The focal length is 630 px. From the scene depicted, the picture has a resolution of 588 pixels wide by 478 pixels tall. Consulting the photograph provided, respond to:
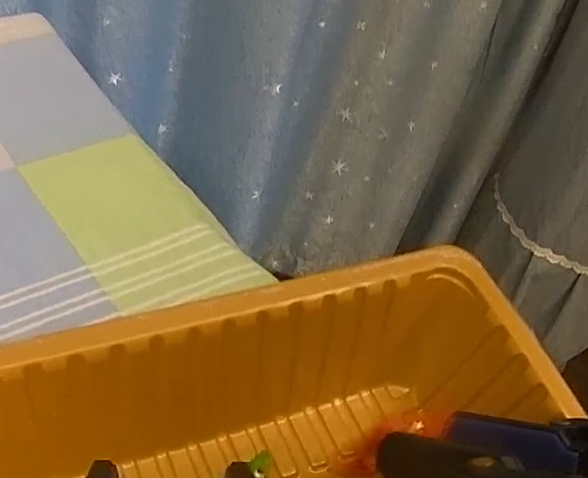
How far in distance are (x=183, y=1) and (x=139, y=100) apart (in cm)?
15.1

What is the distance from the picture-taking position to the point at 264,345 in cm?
25.1

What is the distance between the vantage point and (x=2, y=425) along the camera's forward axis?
205 mm

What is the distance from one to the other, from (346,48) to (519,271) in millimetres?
518

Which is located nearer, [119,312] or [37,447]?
[37,447]

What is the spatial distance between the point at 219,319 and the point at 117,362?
0.041 meters

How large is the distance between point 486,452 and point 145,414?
0.431 ft

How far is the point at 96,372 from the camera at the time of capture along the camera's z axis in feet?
0.708

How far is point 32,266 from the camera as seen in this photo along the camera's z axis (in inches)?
12.17

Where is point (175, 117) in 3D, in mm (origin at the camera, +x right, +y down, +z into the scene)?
(-163, -174, 878)

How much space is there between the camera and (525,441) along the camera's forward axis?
0.639 feet

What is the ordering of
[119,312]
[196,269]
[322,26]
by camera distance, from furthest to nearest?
[322,26] > [196,269] > [119,312]

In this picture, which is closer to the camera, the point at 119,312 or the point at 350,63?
the point at 119,312

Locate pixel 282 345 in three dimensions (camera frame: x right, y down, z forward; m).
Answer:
(-0.004, 0.043, 0.257)

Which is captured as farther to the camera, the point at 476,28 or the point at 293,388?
the point at 476,28

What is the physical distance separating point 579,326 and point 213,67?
0.922m

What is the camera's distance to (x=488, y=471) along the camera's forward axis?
6.54 inches

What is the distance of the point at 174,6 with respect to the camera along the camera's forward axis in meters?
0.756

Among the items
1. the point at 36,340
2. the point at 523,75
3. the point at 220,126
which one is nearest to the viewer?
the point at 36,340

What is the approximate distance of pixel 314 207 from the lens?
127.4 cm

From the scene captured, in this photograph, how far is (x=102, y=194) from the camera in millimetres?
361

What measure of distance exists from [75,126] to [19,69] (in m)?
0.094

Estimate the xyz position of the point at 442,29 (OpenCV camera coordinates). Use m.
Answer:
(0.261, -0.357, 1.022)
